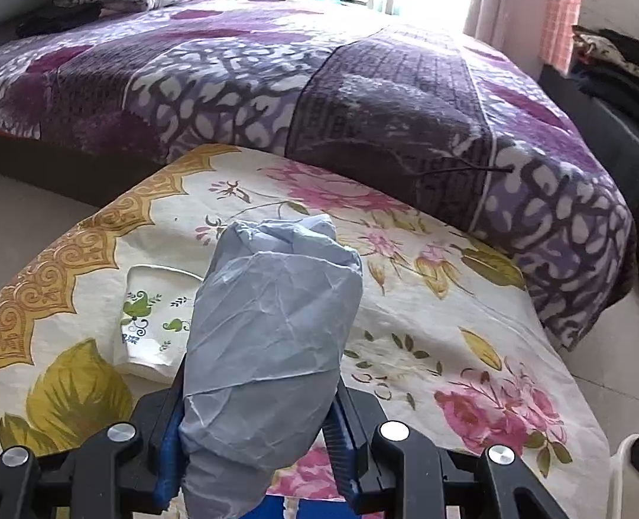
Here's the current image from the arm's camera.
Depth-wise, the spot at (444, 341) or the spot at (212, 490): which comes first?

spot at (212, 490)

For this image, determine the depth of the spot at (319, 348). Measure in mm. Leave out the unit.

84

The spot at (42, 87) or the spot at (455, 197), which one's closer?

spot at (455, 197)

